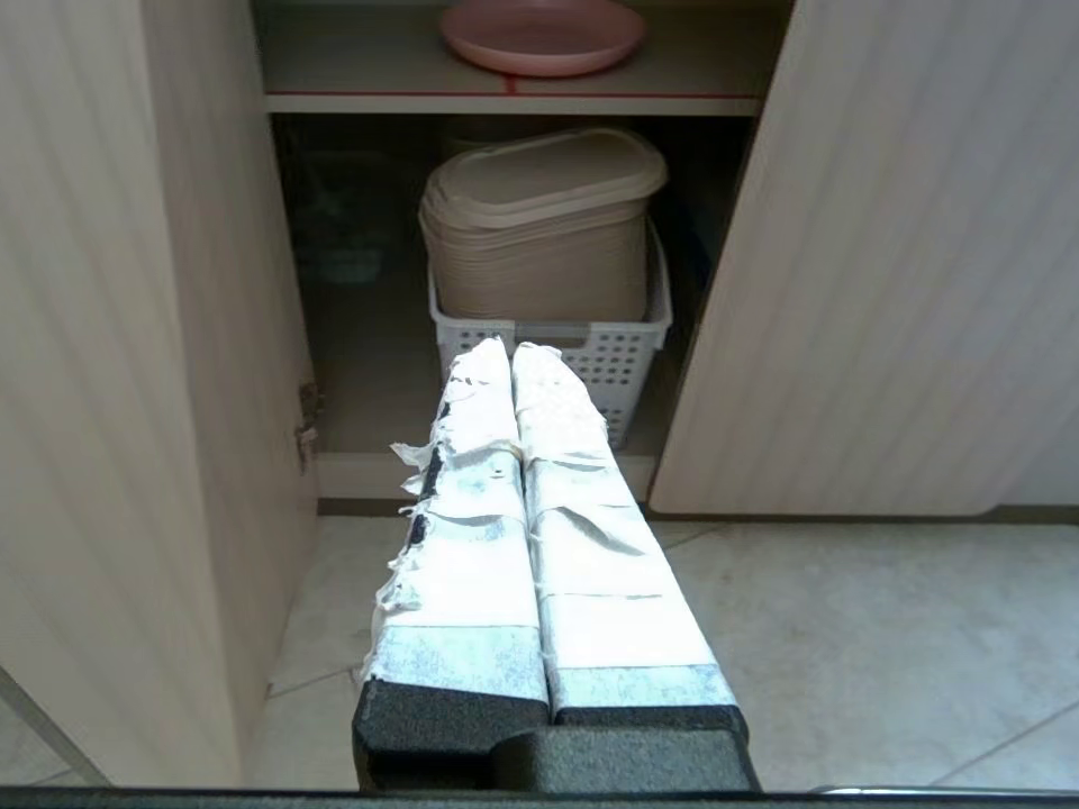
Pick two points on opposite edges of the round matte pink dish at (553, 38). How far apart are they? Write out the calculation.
Physical size ≈ 18.2 cm
Endpoints: (445, 38), (641, 38)
Apparent size = 641 − 445 = 196 px
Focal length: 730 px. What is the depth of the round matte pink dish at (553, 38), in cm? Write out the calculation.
Distance = focal length × physical size ÷ apparent size = 730 × 18.2 ÷ 196 = 67.8 cm
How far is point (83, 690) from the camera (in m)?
0.39
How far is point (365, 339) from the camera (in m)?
1.05
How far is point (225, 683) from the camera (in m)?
0.59
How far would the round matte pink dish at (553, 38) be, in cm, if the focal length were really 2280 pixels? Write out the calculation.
Distance = focal length × physical size ÷ apparent size = 2280 × 18.2 ÷ 196 = 211.7 cm
